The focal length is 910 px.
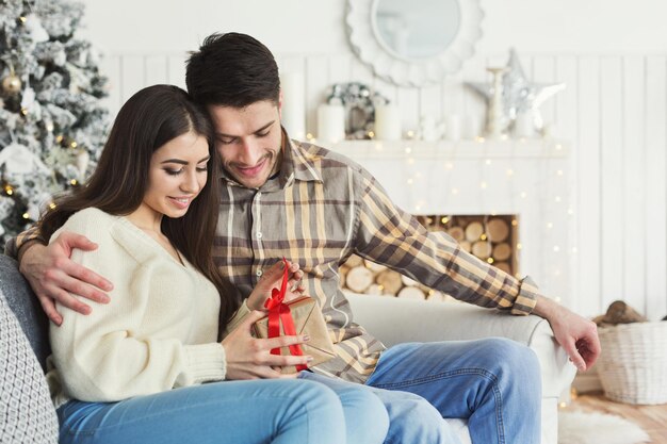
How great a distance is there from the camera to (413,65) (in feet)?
13.3

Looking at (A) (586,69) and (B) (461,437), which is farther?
(A) (586,69)

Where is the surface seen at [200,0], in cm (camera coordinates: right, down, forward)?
(-59, -98, 403)

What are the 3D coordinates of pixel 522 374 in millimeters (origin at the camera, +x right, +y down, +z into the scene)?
(383, 309, 1838)

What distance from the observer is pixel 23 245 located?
179 centimetres

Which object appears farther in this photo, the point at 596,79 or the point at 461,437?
the point at 596,79

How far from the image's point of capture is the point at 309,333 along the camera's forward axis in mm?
1737

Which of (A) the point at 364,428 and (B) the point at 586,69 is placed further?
(B) the point at 586,69

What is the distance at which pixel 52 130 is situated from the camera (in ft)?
10.9

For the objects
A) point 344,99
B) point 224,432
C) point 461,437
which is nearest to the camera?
point 224,432

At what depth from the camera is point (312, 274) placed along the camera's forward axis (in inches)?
79.9

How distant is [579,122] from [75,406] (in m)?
3.13

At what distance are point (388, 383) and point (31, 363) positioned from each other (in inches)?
32.1

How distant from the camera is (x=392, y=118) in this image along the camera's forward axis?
390cm

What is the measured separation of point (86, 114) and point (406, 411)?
2199mm

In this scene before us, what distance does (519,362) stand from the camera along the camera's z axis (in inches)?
72.7

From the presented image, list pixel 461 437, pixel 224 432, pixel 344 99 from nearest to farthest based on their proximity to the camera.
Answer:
pixel 224 432
pixel 461 437
pixel 344 99

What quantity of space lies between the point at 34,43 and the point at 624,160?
262cm

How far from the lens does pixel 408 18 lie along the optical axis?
4.06 metres

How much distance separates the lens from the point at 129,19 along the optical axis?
13.2 feet

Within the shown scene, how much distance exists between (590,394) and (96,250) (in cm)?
285

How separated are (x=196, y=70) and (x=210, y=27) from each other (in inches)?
88.5

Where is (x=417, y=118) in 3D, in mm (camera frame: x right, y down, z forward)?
(378, -467, 4098)
